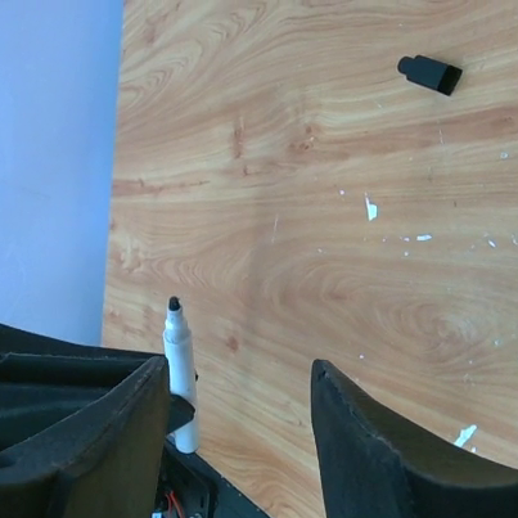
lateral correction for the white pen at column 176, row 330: Left.
